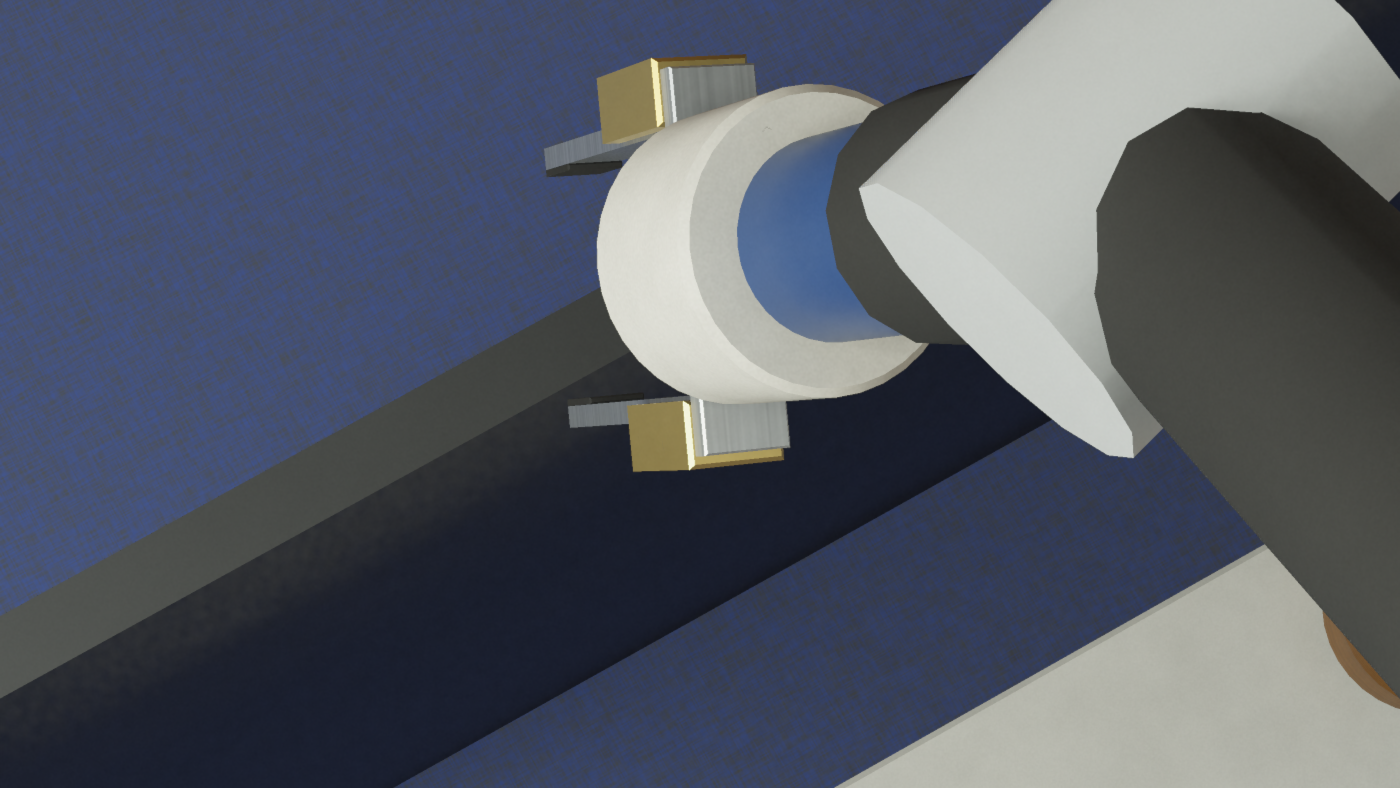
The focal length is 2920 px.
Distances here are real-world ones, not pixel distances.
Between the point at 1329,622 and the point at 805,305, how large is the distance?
523 millimetres

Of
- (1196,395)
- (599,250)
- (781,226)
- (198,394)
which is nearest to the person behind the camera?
(1196,395)

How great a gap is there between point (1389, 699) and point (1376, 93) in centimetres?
60.9

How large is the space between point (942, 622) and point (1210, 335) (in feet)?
4.51

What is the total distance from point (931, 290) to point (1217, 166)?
0.07m

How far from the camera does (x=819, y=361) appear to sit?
0.60m

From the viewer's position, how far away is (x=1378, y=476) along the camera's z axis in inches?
15.45

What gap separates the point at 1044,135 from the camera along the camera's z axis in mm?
462

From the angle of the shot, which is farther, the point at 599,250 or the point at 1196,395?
the point at 599,250

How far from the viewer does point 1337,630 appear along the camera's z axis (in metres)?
1.04

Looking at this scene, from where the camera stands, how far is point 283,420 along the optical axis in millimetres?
1813

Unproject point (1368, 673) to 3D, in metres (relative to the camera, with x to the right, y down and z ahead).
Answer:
(0.235, 0.098, 1.025)

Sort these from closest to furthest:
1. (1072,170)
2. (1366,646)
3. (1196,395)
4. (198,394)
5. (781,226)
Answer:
(1366,646)
(1196,395)
(1072,170)
(781,226)
(198,394)

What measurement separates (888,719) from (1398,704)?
760mm

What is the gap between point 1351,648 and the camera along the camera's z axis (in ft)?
3.37

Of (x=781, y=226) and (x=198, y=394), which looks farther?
(x=198, y=394)

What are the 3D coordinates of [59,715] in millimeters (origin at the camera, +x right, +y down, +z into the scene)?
(-192, 96, 874)

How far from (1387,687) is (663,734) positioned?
0.81 metres

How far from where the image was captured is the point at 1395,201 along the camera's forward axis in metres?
1.65

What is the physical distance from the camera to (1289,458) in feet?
1.34

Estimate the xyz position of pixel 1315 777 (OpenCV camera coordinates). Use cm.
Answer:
(22.1, 13.8, 105.0)

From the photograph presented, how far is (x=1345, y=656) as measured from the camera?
1039 mm

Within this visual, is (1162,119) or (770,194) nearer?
(1162,119)
